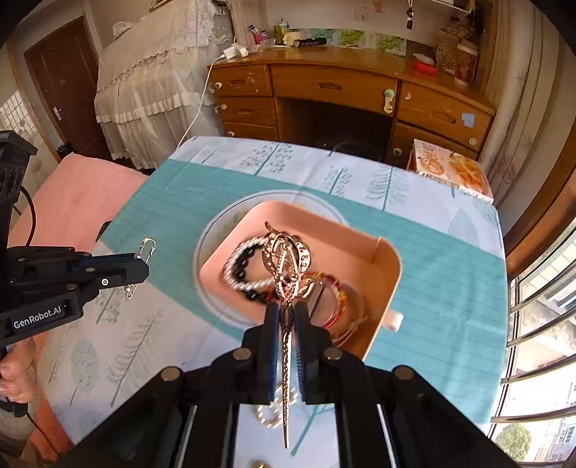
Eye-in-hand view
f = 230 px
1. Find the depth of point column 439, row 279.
23.3 cm
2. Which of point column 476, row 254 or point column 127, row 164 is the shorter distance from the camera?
point column 476, row 254
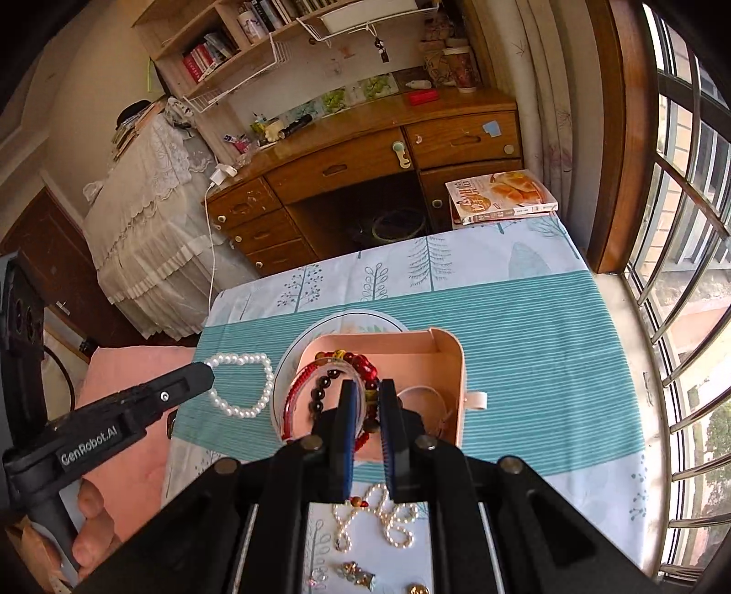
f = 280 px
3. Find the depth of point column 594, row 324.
23.7 cm
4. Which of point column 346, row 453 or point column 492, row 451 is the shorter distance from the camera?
point column 346, row 453
